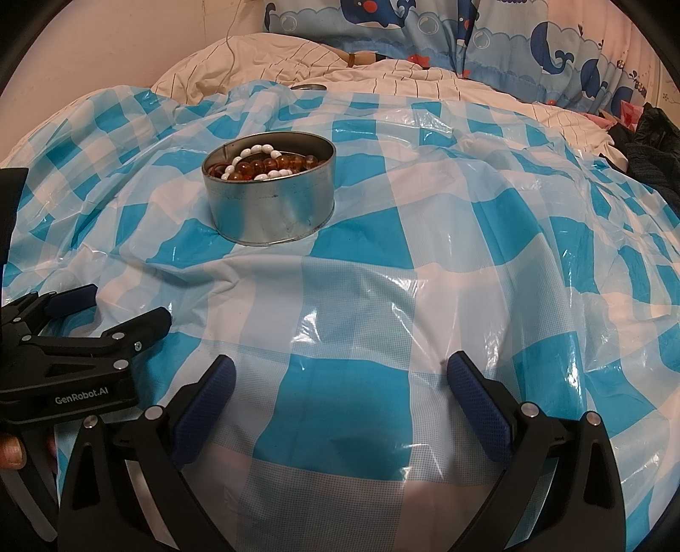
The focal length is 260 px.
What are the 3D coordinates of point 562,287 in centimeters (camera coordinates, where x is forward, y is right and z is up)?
(8.6, 9.8, -0.1)

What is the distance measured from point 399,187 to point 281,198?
84mm

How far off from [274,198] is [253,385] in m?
0.10

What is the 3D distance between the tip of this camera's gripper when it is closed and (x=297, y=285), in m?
0.04

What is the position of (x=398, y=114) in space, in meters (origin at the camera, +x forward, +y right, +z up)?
(0.302, 0.080, 0.239)

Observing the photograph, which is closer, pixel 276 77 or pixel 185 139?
pixel 185 139

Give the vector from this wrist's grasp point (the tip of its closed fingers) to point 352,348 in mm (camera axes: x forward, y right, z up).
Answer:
(-13, 4, 8)

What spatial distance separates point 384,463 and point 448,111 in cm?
46.2

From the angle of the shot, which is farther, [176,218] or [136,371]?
[176,218]

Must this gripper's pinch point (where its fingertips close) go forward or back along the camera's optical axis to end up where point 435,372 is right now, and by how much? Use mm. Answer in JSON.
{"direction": "back", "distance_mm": 25}

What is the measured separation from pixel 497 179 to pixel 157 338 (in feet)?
0.79

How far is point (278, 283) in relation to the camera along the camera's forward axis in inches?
5.17

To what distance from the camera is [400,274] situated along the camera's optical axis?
124 mm

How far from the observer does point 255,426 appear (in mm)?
90

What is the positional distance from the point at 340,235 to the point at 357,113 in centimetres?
35.3

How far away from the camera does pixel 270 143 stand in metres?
0.20

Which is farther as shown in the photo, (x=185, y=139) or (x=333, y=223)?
(x=185, y=139)

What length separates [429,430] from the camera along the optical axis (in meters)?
0.08

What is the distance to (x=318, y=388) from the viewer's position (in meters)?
0.10

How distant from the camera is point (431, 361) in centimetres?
10.8

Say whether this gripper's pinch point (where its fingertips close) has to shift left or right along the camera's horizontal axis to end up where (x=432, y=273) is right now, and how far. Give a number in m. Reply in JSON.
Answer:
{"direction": "right", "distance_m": 0.044}

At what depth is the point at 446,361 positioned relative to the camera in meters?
0.11

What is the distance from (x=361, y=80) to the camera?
0.56m

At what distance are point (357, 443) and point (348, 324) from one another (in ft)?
0.18

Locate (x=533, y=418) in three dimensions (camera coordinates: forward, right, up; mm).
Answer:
(54, 57, -40)

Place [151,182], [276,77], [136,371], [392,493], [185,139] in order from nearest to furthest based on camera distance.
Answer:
[392,493] < [136,371] < [151,182] < [185,139] < [276,77]

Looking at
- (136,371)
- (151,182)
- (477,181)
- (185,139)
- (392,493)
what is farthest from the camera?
(185,139)
